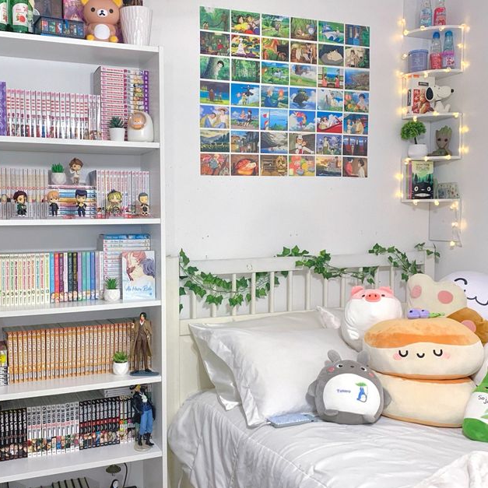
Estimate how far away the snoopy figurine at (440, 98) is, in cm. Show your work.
Opposite edges: (424, 93), (453, 93)
Physical size ≈ 12.6 cm
Size in pixels = 453 - 424 = 29 px
Focal length ≈ 640 px
Depth = focal length * physical size / size in pixels = 640 * 12.6 / 29 = 278.1 cm
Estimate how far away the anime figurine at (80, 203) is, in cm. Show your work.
Opposite edges: (81, 189), (81, 217)
Physical size ≈ 9.4 cm
Size in pixels = 217 - 189 = 28 px
Depth = focal length * physical size / size in pixels = 640 * 9.4 / 28 = 214.9 cm
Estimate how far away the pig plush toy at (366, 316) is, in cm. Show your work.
Opposite edges: (359, 285), (359, 350)
Physical size ≈ 22.5 cm
Size in pixels = 350 - 285 = 65 px
Depth = focal length * physical size / size in pixels = 640 * 22.5 / 65 = 221.5 cm
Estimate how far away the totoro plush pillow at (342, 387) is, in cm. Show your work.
Opposite edges: (316, 376), (382, 413)
Physical size ≈ 22.9 cm
Size in pixels = sqrt((382 - 316)^2 + (413 - 376)^2) = 76 px
Depth = focal length * physical size / size in pixels = 640 * 22.9 / 76 = 192.8 cm
